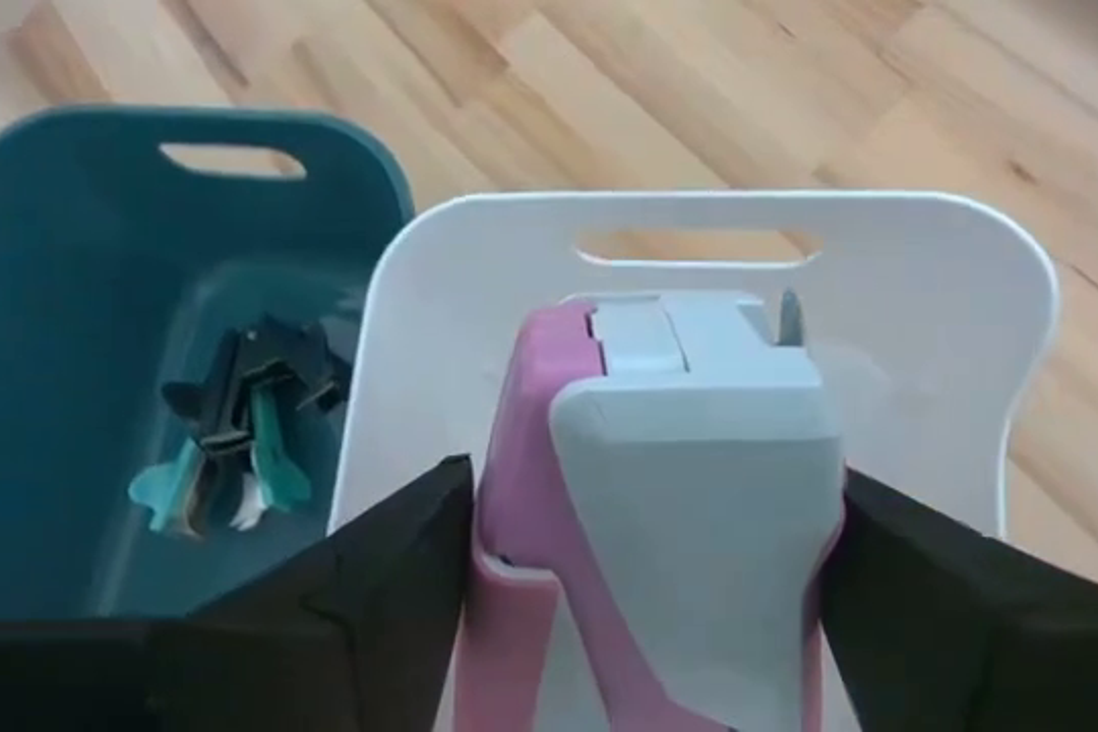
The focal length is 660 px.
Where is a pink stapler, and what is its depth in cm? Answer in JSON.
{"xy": [657, 515], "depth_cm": 7.7}
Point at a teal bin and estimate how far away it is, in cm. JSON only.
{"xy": [112, 255], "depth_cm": 21.7}
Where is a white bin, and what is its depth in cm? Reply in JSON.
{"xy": [926, 287], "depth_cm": 12.4}
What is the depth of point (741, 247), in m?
0.215
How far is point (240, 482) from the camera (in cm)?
21.4
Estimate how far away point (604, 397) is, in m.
0.074
